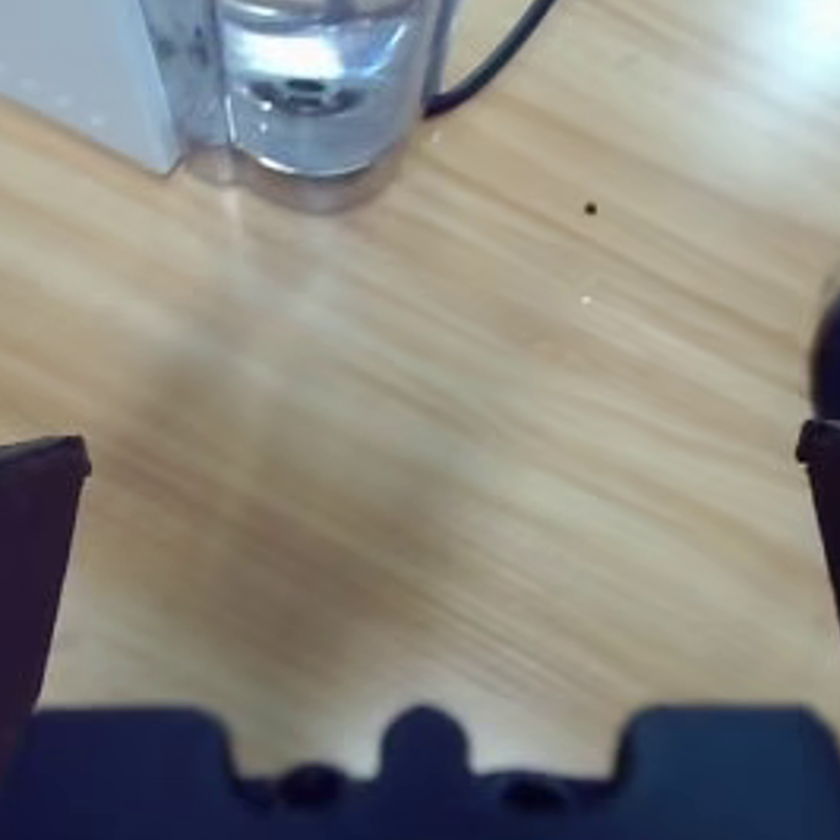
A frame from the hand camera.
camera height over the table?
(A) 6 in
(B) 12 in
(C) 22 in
B
